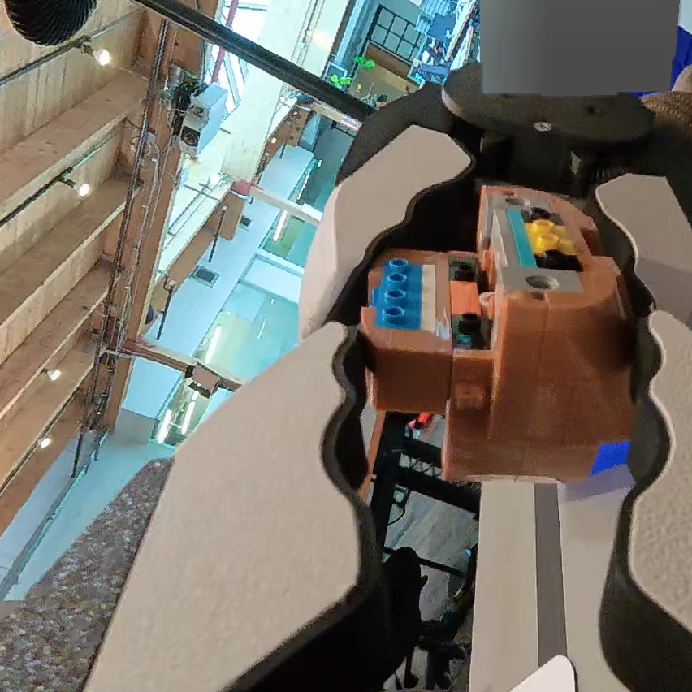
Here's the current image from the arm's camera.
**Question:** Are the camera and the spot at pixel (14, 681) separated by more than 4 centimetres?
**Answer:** Yep

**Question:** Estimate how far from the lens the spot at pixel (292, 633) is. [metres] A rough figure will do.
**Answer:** Approx. 0.07 metres

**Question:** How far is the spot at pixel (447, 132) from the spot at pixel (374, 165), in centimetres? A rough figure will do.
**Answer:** Approx. 3 centimetres

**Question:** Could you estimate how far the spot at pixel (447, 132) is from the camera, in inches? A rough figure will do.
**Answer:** Approx. 8 inches

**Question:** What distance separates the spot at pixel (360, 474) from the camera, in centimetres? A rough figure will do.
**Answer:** Approx. 11 centimetres

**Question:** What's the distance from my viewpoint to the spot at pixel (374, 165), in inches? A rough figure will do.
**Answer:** Approx. 8 inches

